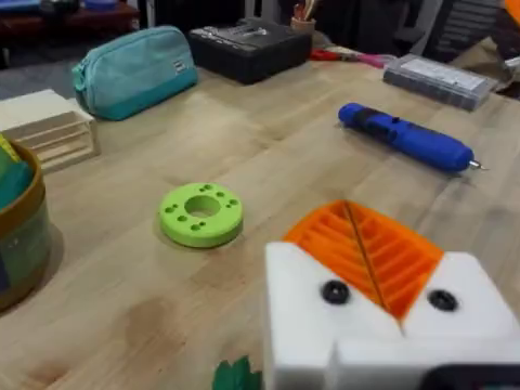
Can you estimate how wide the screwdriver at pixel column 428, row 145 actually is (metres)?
0.04 m.
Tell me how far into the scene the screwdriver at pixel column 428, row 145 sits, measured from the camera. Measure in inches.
21 in.
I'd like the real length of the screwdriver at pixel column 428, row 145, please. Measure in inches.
9 in.
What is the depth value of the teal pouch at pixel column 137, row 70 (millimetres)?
600 mm.
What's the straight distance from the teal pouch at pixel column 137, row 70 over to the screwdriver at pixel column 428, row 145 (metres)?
0.44 m.
